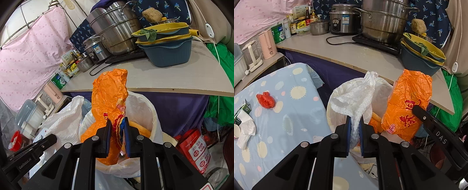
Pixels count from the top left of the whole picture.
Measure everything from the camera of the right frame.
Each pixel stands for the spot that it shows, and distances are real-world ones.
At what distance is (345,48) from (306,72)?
0.796 ft

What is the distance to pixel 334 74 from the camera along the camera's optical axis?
587 mm

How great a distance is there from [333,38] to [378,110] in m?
0.544

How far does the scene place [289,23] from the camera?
2.060 ft

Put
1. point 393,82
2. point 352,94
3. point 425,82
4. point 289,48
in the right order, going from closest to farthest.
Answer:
point 352,94 → point 425,82 → point 393,82 → point 289,48

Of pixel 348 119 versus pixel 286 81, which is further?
pixel 286 81

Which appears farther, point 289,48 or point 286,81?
point 289,48

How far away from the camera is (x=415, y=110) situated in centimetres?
14.7

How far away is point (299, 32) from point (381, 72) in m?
0.809

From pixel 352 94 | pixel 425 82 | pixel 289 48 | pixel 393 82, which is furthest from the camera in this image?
pixel 289 48

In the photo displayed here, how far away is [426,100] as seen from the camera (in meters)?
0.145

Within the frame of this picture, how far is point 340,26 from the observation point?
0.580 metres

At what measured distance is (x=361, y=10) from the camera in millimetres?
331

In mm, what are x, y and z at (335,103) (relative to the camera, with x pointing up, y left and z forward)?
(-11, 20, 122)

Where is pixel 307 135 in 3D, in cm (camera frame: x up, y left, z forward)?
(-11.0, 11.8, 22.9)

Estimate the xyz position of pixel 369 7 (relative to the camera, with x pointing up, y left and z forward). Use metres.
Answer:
(0.437, -0.090, 0.340)

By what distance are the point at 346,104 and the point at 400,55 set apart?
1.692ft

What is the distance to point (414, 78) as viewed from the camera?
0.161 meters

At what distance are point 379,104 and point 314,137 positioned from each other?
0.908 feet

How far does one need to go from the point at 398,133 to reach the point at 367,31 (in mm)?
514

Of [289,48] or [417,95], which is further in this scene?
[289,48]

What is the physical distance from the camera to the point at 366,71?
1.186 ft

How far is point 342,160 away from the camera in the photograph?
0.199m
